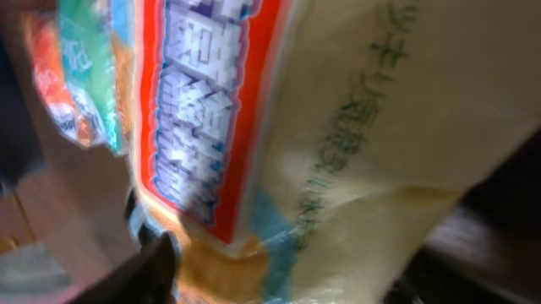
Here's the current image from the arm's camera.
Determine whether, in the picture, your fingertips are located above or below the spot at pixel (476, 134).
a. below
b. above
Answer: a
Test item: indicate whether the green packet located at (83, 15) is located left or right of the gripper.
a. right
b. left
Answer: b
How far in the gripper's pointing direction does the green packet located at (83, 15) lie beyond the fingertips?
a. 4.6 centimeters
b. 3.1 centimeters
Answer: a
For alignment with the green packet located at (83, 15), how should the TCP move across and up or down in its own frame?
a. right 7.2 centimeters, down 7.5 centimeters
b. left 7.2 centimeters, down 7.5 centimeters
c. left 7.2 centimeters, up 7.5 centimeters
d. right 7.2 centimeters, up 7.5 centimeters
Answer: c
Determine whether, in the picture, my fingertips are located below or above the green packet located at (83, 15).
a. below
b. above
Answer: a
